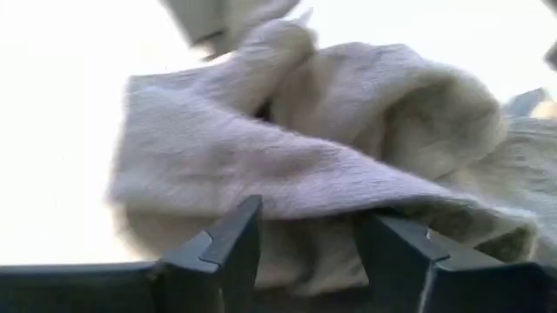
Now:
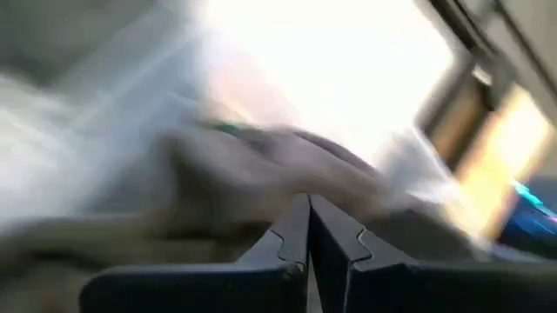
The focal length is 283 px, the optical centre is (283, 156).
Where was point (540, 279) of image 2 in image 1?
on the gripper
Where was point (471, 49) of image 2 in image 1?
out of view
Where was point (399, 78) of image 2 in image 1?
[508, 47]
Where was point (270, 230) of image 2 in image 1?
on the gripper
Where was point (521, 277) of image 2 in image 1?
on the gripper
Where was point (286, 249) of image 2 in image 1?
on the gripper
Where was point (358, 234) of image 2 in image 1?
on the gripper
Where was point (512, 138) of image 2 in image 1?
out of view
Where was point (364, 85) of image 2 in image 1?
[470, 54]
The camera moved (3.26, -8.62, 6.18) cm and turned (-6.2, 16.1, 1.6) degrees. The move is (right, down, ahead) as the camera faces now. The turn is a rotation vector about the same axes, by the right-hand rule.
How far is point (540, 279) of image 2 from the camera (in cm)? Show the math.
Same point in image 1: it moves with the camera, so can't triangulate
Depth by eye ≈ 3.5 cm
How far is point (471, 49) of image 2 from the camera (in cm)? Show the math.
Same point in image 1: out of view, so can't triangulate
Depth by eye ≈ 33.2 cm
